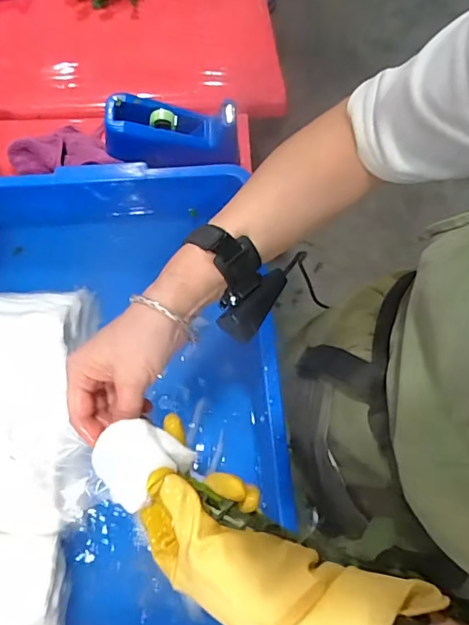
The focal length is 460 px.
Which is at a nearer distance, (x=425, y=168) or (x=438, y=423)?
(x=438, y=423)

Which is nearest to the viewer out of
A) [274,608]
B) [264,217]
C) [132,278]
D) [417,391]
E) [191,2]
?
[274,608]

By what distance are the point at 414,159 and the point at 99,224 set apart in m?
0.449

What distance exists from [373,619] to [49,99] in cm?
95.4

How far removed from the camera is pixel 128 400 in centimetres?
34.0

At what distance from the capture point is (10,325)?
52.7 centimetres

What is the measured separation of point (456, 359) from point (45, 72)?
92.4 centimetres

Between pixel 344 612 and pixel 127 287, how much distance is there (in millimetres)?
555

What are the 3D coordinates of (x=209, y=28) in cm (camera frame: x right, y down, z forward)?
(-5.4, -53.5, 84.6)

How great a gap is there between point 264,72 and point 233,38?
115 mm

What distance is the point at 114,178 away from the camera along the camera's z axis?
57.7 cm

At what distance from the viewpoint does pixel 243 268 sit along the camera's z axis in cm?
37.0

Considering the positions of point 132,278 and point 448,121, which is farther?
point 132,278

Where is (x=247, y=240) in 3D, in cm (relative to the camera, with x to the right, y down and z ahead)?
(0.6, -5.9, 37.1)

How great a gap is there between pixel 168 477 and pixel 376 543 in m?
0.198

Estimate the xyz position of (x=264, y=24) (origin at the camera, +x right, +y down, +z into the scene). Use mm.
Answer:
(48, -541, 858)

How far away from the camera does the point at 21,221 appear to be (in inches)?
24.10

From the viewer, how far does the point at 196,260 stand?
1.155 feet

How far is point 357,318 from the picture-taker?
48.3 cm

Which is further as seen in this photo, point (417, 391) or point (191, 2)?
point (191, 2)

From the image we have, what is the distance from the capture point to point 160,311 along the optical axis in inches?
13.42

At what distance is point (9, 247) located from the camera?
626 millimetres

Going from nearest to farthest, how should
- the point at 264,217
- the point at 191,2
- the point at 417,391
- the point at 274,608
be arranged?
the point at 274,608, the point at 417,391, the point at 264,217, the point at 191,2
